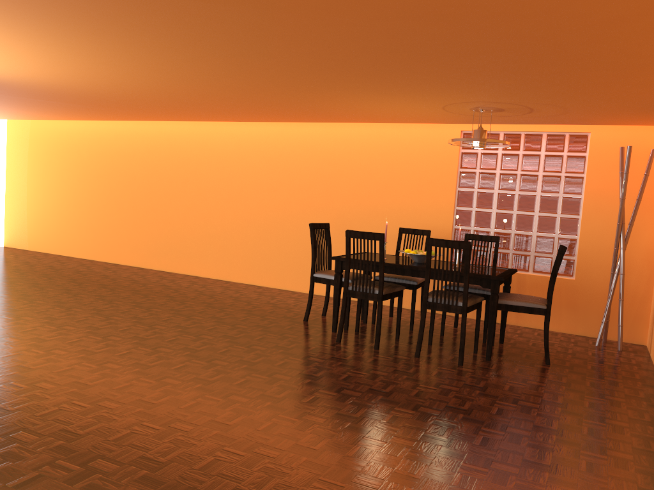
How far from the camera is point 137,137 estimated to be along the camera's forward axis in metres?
6.87

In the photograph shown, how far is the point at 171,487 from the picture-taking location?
190 centimetres

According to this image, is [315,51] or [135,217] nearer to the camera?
[315,51]

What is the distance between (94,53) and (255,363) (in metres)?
1.98

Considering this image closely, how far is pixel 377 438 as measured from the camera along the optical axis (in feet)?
7.96

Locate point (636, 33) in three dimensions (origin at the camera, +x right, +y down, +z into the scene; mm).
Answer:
(1176, -805, 2153)

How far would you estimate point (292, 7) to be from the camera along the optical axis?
7.04ft

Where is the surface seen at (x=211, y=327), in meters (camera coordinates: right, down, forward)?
(-0.85, 0.61, 4.16)

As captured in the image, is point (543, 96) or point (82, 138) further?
point (82, 138)

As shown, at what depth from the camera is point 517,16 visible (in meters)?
2.06

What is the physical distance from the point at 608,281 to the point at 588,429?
2377 mm

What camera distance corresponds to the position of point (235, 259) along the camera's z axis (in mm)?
6330

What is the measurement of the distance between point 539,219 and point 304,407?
3.14 m

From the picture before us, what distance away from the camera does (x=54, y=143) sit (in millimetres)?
7492

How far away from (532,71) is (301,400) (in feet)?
6.60

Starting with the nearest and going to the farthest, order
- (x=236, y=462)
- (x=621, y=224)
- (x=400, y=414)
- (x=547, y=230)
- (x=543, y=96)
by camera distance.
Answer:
(x=236, y=462) < (x=400, y=414) < (x=543, y=96) < (x=621, y=224) < (x=547, y=230)

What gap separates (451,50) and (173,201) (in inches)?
187

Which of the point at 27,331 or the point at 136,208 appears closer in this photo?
the point at 27,331

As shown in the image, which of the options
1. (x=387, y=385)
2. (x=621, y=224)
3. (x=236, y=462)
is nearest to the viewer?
(x=236, y=462)

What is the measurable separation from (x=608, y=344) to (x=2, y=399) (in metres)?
4.23

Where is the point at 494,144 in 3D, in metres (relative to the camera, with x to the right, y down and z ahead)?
(1.18, -0.71, 3.99)

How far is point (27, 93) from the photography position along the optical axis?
4840 millimetres

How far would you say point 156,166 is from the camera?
6.76 meters
